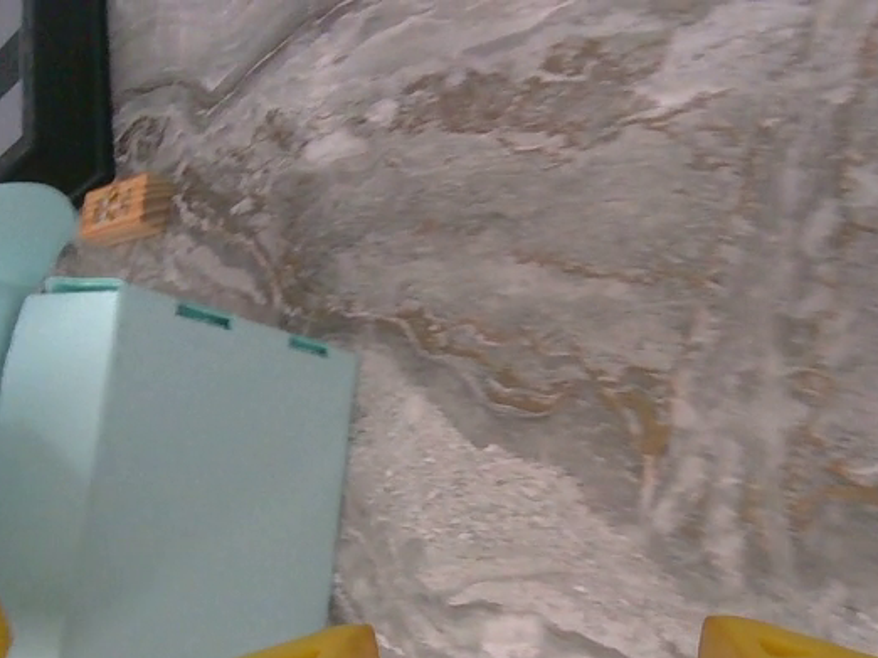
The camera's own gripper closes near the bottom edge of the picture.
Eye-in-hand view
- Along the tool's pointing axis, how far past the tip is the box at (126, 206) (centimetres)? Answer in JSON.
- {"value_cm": 29.8}
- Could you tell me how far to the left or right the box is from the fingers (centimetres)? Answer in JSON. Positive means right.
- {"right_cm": -22.1}
